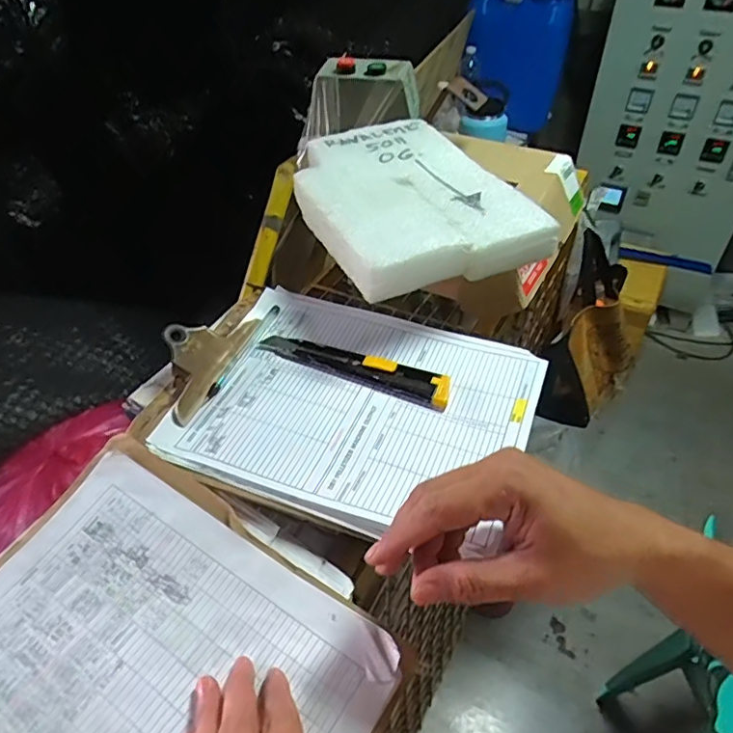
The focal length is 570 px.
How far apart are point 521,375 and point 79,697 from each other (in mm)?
408

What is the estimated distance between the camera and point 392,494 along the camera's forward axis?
0.424 metres

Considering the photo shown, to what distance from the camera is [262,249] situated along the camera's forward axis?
36.76 inches

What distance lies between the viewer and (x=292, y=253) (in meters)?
1.061

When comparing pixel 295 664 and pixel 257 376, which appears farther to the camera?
pixel 257 376

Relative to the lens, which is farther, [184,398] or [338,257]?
[338,257]

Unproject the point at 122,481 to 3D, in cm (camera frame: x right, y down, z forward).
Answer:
(-19.4, 9.1, 44.7)

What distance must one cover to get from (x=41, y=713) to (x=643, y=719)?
154.2 cm

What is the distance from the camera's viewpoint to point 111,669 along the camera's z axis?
36.1cm

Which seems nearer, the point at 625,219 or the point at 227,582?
the point at 227,582

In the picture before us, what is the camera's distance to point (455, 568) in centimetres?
31.5

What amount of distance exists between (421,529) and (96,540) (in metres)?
0.257

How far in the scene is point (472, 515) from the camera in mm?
314

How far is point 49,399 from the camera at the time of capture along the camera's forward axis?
1.260 metres

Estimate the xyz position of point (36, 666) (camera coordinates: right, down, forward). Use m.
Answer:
(-0.213, 0.194, 0.363)

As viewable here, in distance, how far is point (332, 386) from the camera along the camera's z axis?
51.1cm

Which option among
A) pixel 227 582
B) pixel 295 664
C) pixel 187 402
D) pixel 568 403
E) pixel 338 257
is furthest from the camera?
pixel 568 403

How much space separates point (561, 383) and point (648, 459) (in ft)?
3.869

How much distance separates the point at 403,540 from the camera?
327 millimetres

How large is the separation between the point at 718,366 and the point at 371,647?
234.7cm

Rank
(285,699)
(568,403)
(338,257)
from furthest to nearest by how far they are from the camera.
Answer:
(568,403)
(338,257)
(285,699)

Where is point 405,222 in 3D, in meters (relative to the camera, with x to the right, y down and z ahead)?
(0.037, -0.138, 0.541)

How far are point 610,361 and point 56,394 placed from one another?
1176 millimetres
